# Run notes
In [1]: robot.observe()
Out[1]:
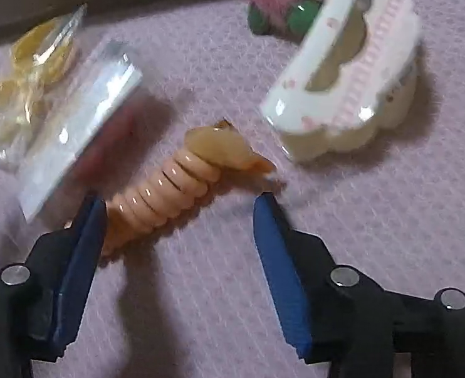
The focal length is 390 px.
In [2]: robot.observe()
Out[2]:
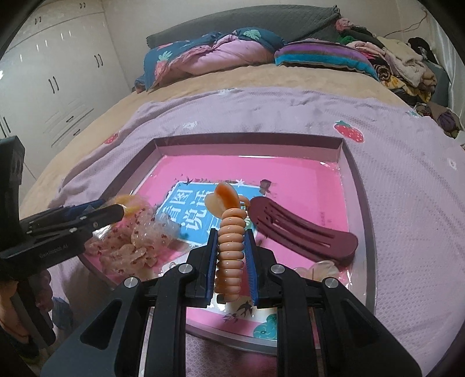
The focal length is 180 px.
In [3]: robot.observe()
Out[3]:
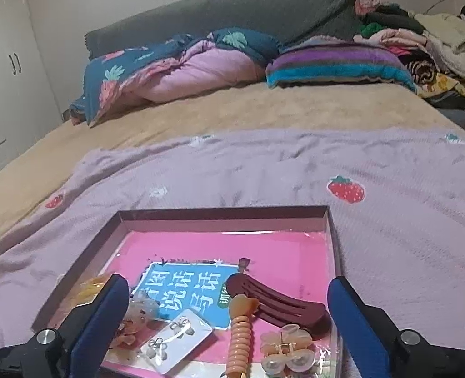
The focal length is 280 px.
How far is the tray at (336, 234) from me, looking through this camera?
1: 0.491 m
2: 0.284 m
2: 0.284 m
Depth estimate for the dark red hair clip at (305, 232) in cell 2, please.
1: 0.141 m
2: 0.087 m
1: 0.141 m
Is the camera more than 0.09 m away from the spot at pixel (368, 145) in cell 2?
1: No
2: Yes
2: Yes
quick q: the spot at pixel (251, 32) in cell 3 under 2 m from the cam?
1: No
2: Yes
2: Yes
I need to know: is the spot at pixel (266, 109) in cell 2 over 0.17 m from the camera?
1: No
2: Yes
2: Yes
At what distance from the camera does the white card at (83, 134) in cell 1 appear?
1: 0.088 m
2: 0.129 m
2: 0.129 m
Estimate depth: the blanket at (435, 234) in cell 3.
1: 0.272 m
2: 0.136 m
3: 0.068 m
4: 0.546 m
1: 0.272 m
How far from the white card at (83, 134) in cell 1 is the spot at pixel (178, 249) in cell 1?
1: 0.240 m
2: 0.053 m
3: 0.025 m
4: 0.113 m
2: 0.053 m
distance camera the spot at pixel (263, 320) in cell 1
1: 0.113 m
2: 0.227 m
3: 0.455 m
1: 0.113 m
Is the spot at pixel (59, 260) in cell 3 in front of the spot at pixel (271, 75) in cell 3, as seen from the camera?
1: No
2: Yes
2: Yes
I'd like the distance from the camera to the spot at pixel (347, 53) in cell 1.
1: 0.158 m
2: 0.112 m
2: 0.112 m
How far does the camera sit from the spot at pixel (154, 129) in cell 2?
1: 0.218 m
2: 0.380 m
2: 0.380 m
